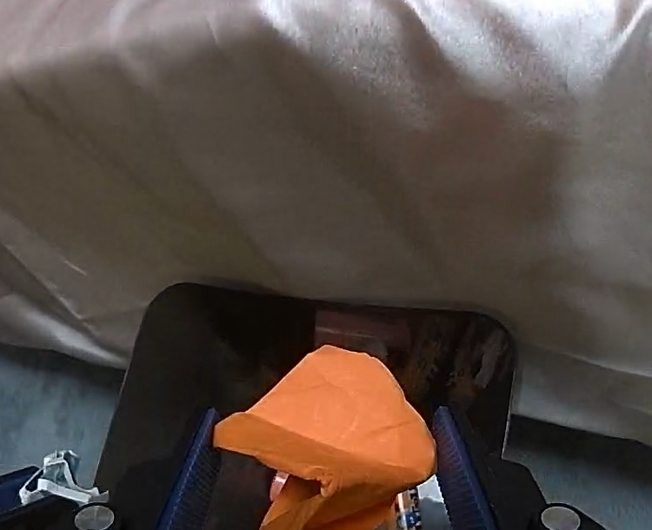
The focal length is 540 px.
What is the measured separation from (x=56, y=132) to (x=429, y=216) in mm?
137

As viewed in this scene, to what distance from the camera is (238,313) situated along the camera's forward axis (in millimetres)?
269

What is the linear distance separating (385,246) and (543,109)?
0.091 meters

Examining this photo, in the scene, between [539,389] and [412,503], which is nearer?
[539,389]

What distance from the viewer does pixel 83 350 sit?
0.386 meters

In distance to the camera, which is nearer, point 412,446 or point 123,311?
point 412,446

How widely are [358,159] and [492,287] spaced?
0.081 meters

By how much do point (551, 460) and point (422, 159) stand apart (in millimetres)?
360

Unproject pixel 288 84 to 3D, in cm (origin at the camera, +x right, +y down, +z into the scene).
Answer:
(-1.0, -4.8, 13.6)

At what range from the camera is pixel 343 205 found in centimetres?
17.9

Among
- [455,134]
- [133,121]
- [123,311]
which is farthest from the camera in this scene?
[123,311]

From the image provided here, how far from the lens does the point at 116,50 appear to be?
142 mm

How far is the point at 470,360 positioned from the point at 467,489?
0.144 meters

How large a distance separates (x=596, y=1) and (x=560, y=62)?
0.018 meters

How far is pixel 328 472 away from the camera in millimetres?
101

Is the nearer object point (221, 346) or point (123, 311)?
point (221, 346)

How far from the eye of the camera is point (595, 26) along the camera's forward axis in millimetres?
99

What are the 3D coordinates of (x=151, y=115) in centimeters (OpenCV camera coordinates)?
(-5.4, -4.7, 15.7)

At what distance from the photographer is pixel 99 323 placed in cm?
33.4

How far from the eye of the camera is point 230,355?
0.262 metres

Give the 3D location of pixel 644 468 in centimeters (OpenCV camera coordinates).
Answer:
(27.1, 17.0, 37.2)

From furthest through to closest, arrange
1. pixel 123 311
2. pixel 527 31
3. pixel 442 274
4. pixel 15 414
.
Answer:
pixel 15 414
pixel 123 311
pixel 442 274
pixel 527 31

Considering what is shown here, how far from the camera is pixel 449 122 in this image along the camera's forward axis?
0.131 meters
